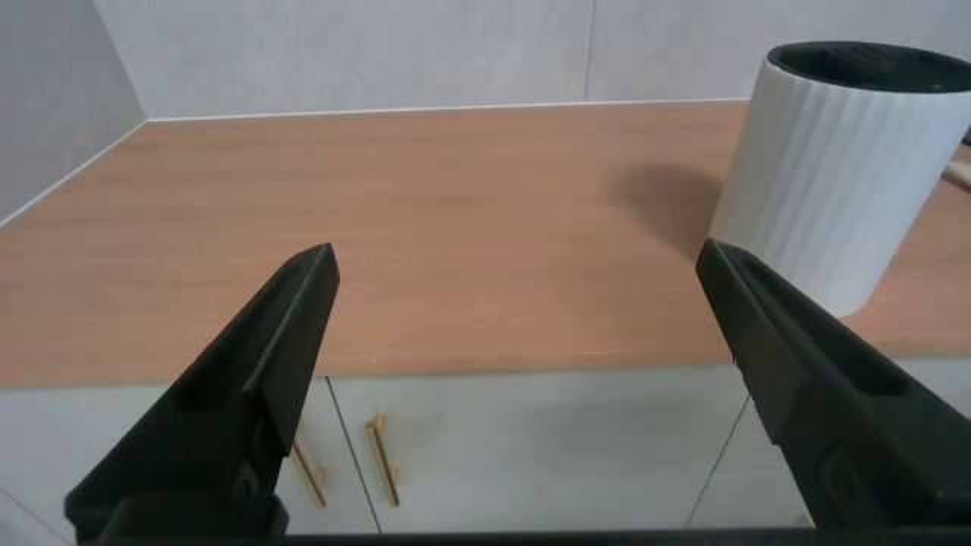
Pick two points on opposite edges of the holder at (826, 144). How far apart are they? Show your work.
Real size: about 15.0 cm
Endpoints: (750, 100), (923, 201)
Size in pixels = sqrt((923 - 750)^2 + (201 - 100)^2) = 200 px
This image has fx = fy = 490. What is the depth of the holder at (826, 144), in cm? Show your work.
Depth = focal length * real size / size in pixels = 490 * 15.0 / 200 = 36.8 cm
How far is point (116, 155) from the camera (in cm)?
74.7
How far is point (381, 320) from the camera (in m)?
0.443
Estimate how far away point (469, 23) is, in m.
0.804
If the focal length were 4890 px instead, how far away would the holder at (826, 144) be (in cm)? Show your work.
Depth = focal length * real size / size in pixels = 4890 * 15.0 / 200 = 366.8 cm
